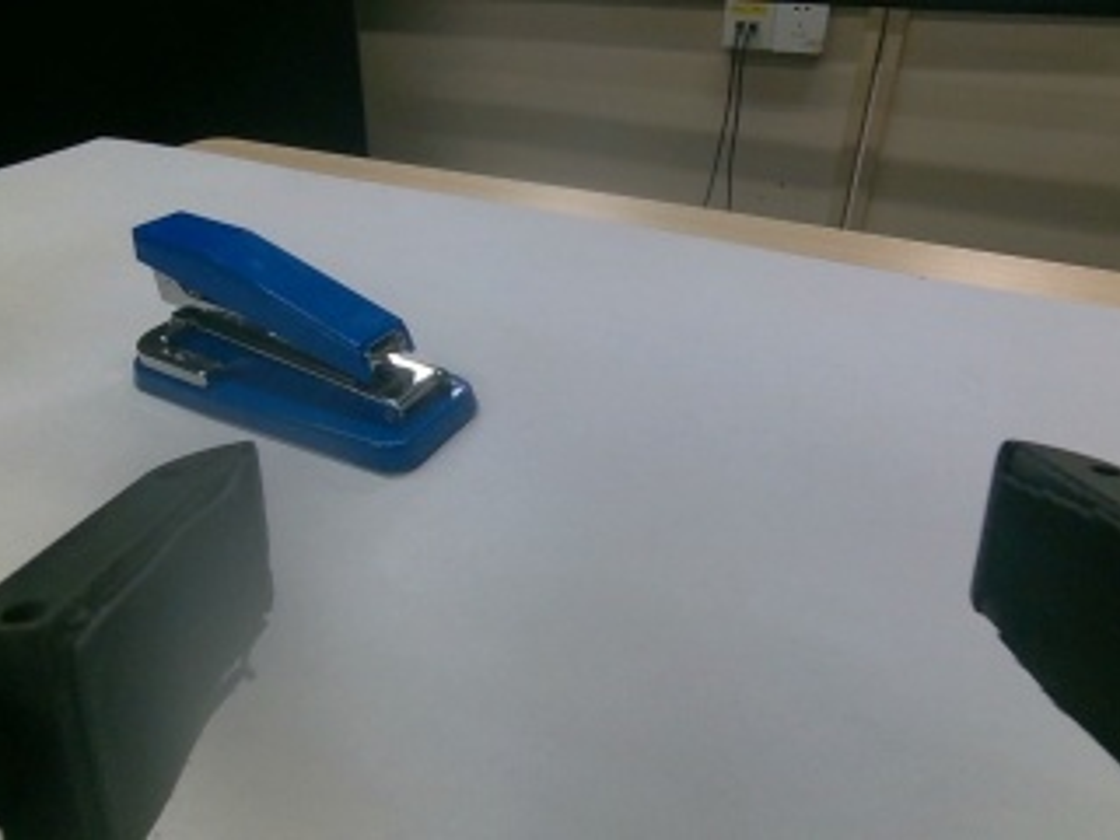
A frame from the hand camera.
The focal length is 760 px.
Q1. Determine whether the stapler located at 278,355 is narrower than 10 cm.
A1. Yep.

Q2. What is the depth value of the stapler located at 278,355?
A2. 0.263 m.

